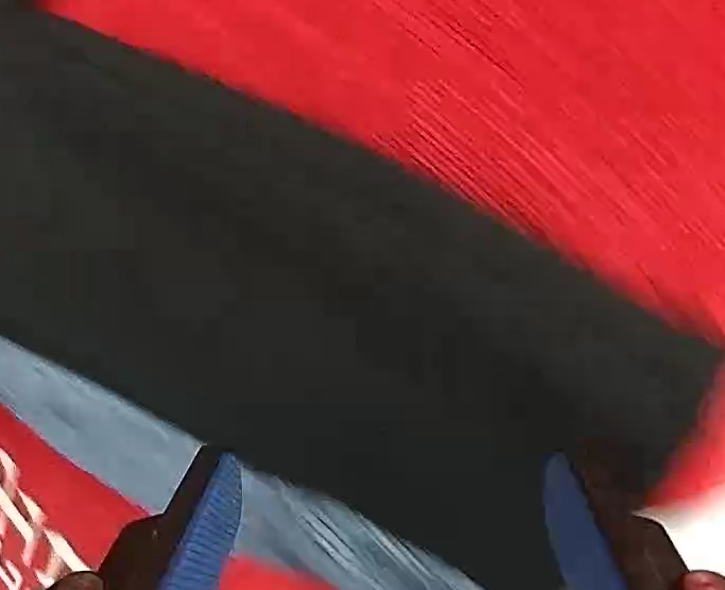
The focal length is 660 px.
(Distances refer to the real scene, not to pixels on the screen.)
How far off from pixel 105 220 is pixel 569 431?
0.505ft

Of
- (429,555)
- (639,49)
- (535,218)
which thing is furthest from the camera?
(429,555)

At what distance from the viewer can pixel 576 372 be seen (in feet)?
0.497

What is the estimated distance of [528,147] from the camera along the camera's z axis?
0.142 metres

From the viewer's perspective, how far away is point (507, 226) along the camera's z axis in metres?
0.150

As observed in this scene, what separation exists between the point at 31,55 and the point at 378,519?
20.6cm

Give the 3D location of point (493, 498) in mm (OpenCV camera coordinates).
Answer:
(35, 55, 169)

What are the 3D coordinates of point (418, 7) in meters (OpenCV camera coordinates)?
(0.013, -0.067, 0.142)

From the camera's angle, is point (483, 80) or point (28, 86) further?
point (28, 86)

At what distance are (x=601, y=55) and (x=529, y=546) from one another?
129 mm

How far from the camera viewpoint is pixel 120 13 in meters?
0.192

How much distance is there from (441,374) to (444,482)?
1.26 inches

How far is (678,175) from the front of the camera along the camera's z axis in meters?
0.128

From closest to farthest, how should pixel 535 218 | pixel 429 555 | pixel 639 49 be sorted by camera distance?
pixel 639 49, pixel 535 218, pixel 429 555

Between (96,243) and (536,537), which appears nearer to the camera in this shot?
(536,537)

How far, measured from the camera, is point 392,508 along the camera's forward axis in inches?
7.13

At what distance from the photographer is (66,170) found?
205 mm

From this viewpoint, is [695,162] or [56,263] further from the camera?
[56,263]

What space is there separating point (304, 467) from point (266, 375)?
0.030 metres

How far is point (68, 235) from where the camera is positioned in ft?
0.682

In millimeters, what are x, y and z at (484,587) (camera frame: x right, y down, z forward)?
(35, 86, 177)

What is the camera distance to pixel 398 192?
16.0 centimetres

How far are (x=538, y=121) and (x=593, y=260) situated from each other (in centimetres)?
3.4
